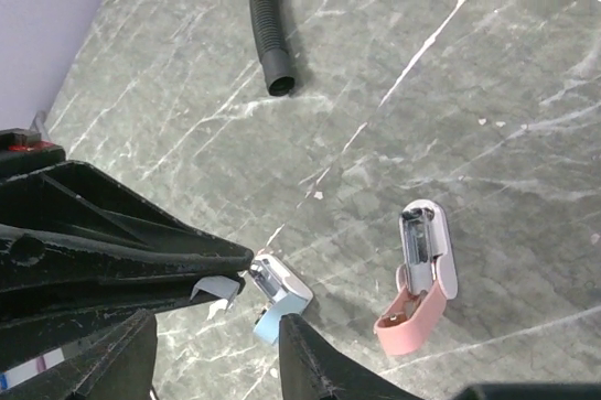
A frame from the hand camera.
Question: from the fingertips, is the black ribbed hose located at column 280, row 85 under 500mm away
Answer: Yep.

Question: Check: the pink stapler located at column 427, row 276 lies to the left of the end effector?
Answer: Nope.

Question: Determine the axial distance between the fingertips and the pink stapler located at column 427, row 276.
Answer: 3.7in.

